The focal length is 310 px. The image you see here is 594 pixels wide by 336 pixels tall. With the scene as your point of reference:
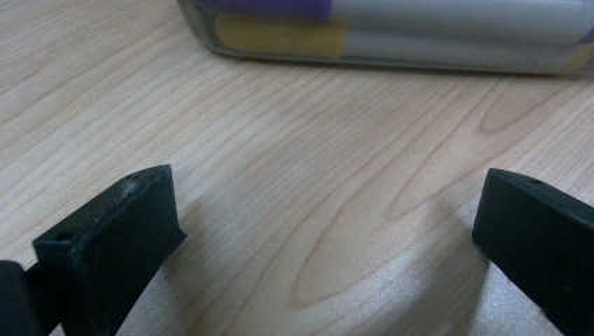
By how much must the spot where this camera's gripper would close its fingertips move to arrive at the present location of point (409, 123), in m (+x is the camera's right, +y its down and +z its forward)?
(0.033, -0.024, 0.002)

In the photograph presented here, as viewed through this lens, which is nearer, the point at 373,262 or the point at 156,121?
the point at 373,262

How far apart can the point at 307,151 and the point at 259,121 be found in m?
0.022

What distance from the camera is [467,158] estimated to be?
10.9 centimetres

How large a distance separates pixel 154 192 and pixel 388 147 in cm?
7.9

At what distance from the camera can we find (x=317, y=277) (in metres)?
0.092

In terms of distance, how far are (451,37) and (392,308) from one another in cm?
9.4

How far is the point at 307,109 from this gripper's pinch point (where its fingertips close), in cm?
3.1

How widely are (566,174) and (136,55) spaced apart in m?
0.172

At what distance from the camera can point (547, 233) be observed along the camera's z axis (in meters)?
0.065

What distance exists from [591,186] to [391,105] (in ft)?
0.243

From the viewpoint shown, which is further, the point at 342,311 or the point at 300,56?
the point at 300,56

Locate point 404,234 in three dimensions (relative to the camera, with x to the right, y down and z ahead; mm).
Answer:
(34, 21, 98)

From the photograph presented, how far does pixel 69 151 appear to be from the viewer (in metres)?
0.108

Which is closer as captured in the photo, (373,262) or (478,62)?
(373,262)

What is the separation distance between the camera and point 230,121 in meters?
0.114

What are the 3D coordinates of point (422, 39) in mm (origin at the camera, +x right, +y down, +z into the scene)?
(46, -47, 110)

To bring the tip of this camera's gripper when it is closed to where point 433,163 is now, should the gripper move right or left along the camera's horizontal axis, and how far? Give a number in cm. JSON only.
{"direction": "right", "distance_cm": 3.9}

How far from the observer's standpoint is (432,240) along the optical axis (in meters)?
0.097

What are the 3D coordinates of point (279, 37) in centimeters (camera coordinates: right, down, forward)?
(-0.7, -4.9, 11.3)

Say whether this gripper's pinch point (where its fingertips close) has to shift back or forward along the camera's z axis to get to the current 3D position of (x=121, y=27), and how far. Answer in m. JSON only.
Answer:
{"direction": "forward", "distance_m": 0.020}

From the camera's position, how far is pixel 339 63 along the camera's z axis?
0.127 metres

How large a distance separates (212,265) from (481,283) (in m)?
0.082

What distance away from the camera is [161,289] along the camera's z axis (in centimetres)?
9.0

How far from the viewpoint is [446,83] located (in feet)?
0.406
